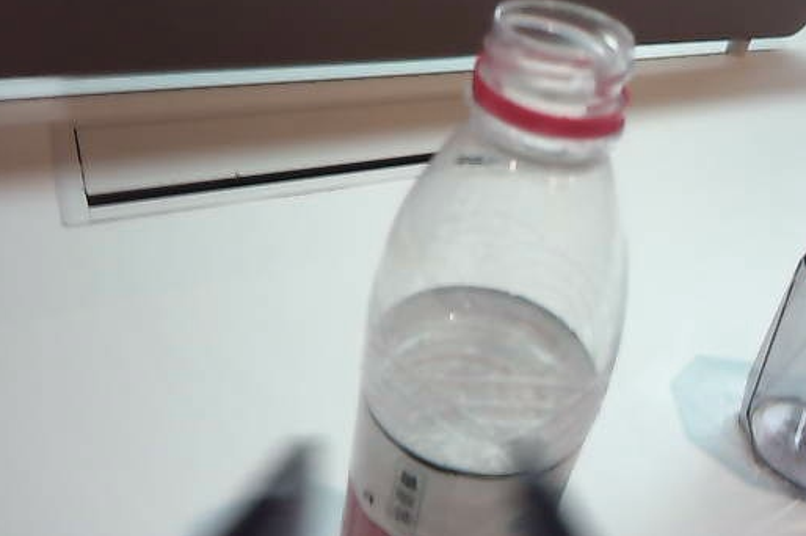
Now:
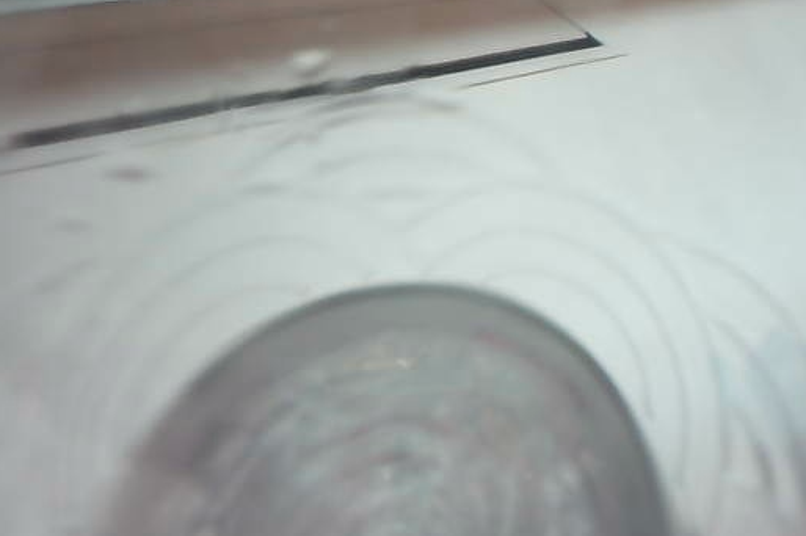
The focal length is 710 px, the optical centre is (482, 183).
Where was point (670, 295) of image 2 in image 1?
[622, 328]
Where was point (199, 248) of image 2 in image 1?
[297, 273]
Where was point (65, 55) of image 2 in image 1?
[192, 128]
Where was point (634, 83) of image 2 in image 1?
[615, 172]
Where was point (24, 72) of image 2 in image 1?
[165, 140]
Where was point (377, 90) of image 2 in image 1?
[419, 166]
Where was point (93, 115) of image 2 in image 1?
[217, 175]
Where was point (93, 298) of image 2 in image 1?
[230, 301]
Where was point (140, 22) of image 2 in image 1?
[244, 105]
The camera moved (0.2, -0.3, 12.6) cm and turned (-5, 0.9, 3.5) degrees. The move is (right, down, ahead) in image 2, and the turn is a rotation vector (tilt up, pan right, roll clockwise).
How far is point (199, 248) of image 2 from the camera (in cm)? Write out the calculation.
Match in image 1: (297, 273)
Lens distortion: small
Without the rotation = (297, 273) rotated by (5, -0.9, -3.5) degrees = (290, 222)
Disparity in x = 290 - 199 = 91 px
Pixels from centre = 290 - 482 = -192 px
Depth = (focal length × move right - pixels from centre × move ahead) / disparity = (710 × 0.2 - (-192) × 12.6) / 91 = (142 - (-2419.2)) / 91 = 2561.2 / 91 = 28.1 cm
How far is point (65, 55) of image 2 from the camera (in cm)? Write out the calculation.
Match in image 1: (192, 128)
Lens distortion: small
Without the rotation = (192, 128) rotated by (5, -0.9, -3.5) degrees = (171, 83)
Disparity in x = 171 - 65 = 106 px
Pixels from centre = 171 - 482 = -311 px
Depth = (focal length × move right - pixels from centre × move ahead) / disparity = (710 × 0.2 - (-311) × 12.6) / 106 = (142 - (-3918.6)) / 106 = 4060.6 / 106 = 38.3 cm
